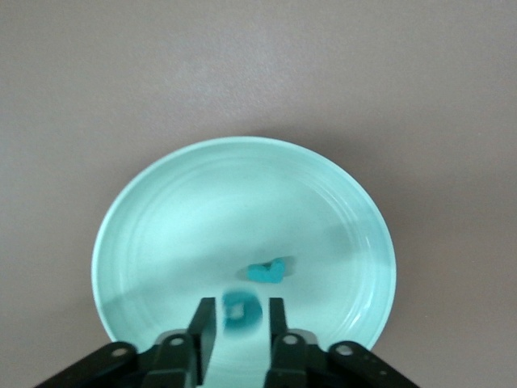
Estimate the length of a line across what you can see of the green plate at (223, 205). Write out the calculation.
Physical span ≈ 19.3 cm
Opposite edges: (98, 310), (379, 212)
Apparent span = sqrt((379 - 98)^2 + (310 - 212)^2) = 298 px
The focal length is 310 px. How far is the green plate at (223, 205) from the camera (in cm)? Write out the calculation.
Depth = focal length * physical span / apparent span = 310 * 19.3 / 298 = 20.1 cm
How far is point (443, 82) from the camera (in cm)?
20.6
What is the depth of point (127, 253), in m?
0.21
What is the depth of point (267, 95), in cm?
20.5
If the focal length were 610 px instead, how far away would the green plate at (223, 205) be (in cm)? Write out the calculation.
Depth = focal length * physical span / apparent span = 610 * 19.3 / 298 = 39.5 cm
